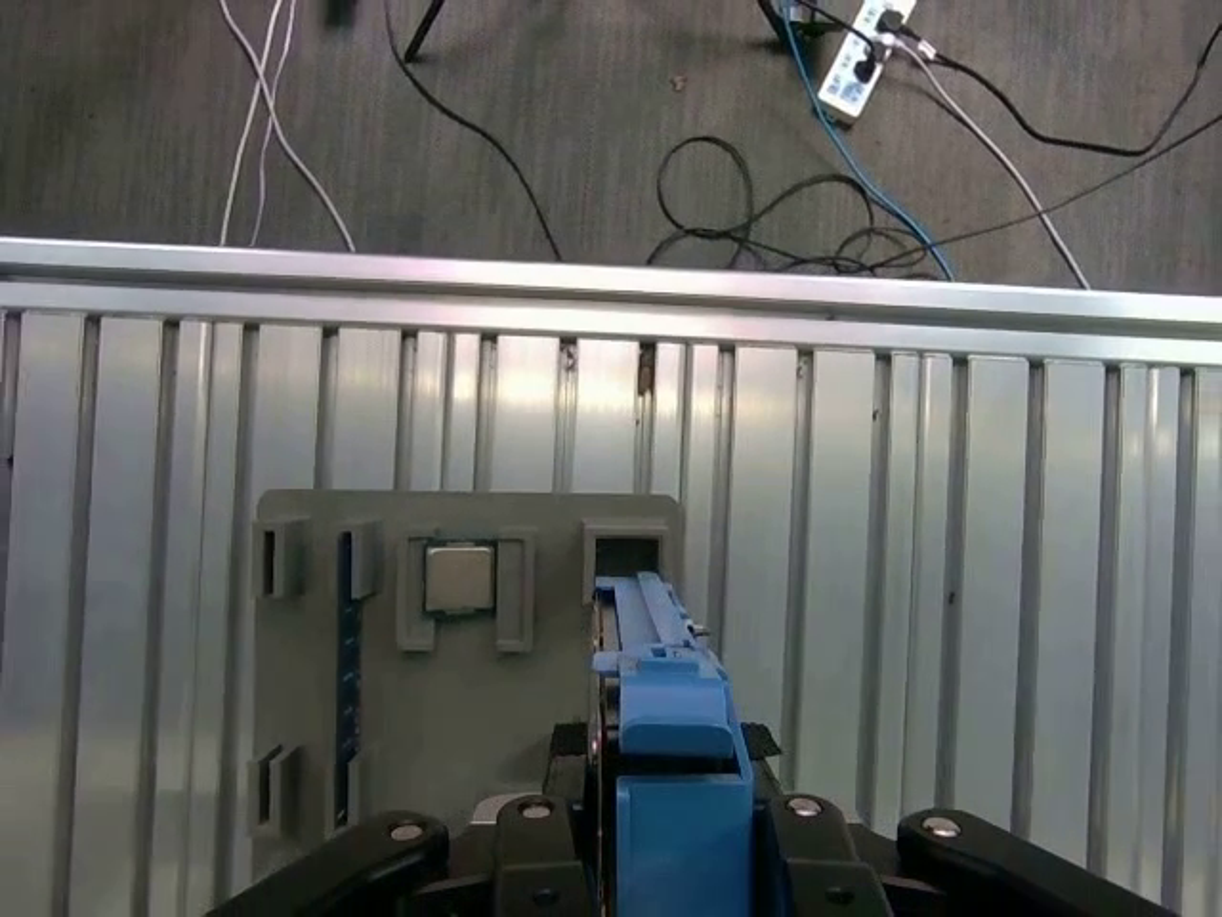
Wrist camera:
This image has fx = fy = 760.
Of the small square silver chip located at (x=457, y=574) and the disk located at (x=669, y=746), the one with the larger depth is the small square silver chip.
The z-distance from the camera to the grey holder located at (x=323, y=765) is 37 centimeters.
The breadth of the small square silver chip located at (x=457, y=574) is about 3 centimeters.
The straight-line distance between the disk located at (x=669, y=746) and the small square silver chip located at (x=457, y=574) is 25 centimeters.
